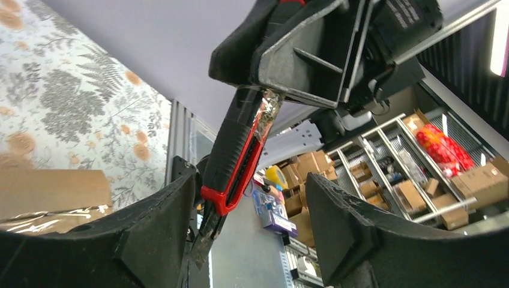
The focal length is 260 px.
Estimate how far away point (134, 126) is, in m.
0.556
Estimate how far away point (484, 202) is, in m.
2.952
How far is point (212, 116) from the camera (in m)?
0.830
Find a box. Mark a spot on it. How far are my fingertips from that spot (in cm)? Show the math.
Where the fingertips would meet: at (251, 179), depth ≈ 14.9 cm
Box: at (481, 183), depth ≈ 286.9 cm
Forward = object depth − fingertip depth = 286.9 − 14.9 = 272.0 cm
Right of the fingertips ≈ 254.3 cm
Down from the fingertips ≈ 39.3 cm
Total distance = √(forward² + right² + down²) = √(272.0² + 254.3² + 39.3²) = 374.4 cm
